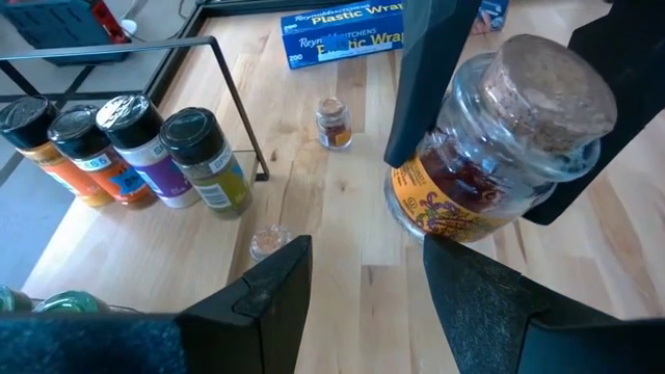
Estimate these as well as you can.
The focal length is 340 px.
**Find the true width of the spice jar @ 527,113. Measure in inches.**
1.5 inches

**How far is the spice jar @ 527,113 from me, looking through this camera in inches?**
2.7 inches

